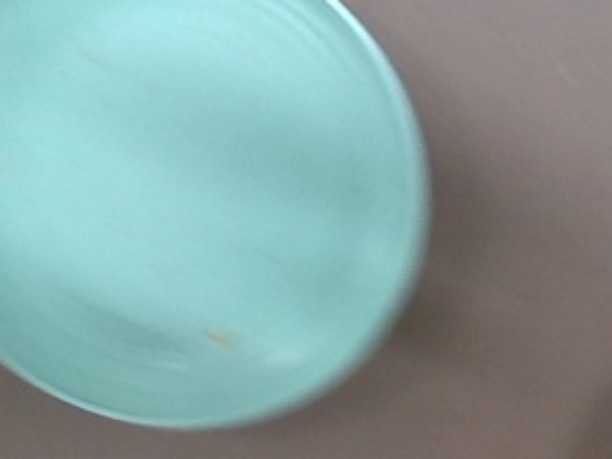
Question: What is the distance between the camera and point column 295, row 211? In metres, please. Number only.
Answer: 0.35

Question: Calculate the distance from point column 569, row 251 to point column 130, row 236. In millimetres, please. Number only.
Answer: 184

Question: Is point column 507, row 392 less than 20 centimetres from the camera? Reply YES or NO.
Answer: NO

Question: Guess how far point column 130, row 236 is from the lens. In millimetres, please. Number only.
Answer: 358

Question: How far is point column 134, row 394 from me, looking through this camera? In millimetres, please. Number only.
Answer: 372

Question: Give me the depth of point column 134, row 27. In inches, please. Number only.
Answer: 13

